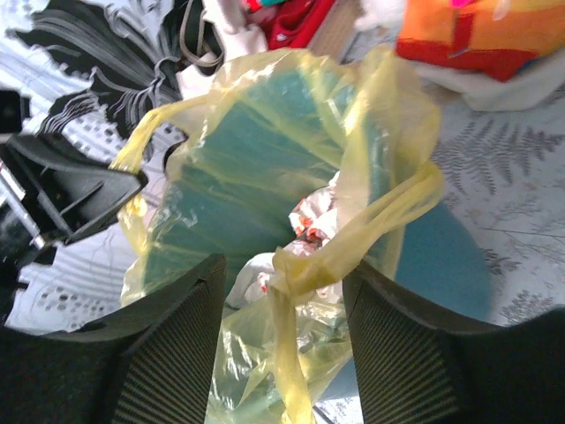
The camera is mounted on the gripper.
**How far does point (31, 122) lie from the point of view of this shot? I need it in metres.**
Approximately 0.656 m.

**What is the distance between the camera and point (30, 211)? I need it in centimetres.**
24.7 cm.

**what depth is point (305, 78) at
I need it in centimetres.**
I'd say 23.0 cm.

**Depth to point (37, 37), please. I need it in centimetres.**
The camera is 63.2 cm from point (37, 37).

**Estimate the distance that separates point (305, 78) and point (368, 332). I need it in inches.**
Approximately 7.1 in.

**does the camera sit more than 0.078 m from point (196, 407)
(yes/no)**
Yes

